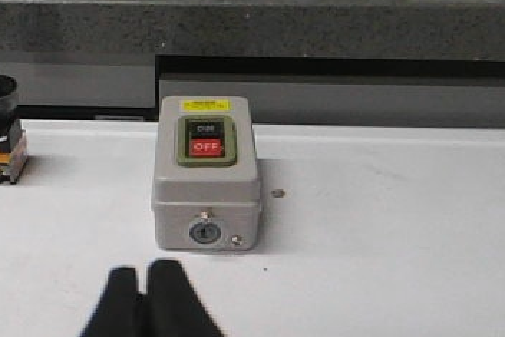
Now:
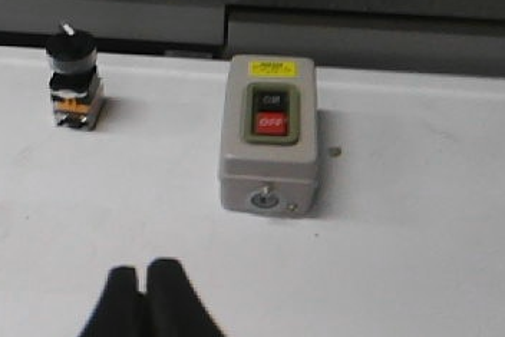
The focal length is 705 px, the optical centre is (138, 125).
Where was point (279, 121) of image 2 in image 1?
[214, 145]
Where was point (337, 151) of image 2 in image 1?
[281, 193]
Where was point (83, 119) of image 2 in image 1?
[4, 172]
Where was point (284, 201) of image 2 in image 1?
[227, 233]
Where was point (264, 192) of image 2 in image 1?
[204, 219]
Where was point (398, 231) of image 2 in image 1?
[353, 262]
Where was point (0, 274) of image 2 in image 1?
out of view
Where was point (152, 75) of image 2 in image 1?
[81, 136]
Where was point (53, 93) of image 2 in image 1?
out of view
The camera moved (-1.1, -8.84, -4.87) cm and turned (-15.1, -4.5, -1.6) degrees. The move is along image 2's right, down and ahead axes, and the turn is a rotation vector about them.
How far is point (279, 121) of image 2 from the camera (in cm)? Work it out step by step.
Match in image 1: (214, 145)
Lens distortion: small
Without the rotation = (214, 145) rotated by (15.1, 4.5, 1.6) degrees = (276, -42)
Disparity in y = -42 − 121 = -163 px
Pixels from centre = -42 − 125 = -167 px
Depth = (focal length × move down − pixels from centre × move ahead) ÷ disparity = (705 × (-8.84) − (-167) × (-4.87)) ÷ (-163) = (-6232.2 − 813.29) ÷ (-163) = -7045.49 ÷ (-163) = 43.2 cm
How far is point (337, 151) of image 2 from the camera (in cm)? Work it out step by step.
Match in image 1: (281, 193)
Lens distortion: small
Without the rotation = (281, 193) rotated by (15.1, 4.5, 1.6) degrees = (342, 10)
Disparity in y = 10 − 151 = -141 px
Pixels from centre = 10 − 125 = -115 px
Depth = (focal length × move down − pixels from centre × move ahead) ÷ disparity = (705 × (-8.84) − (-115) × (-4.87)) ÷ (-141) = (-6232.2 − 560.05) ÷ (-141) = -6792.25 ÷ (-141) = 48.2 cm
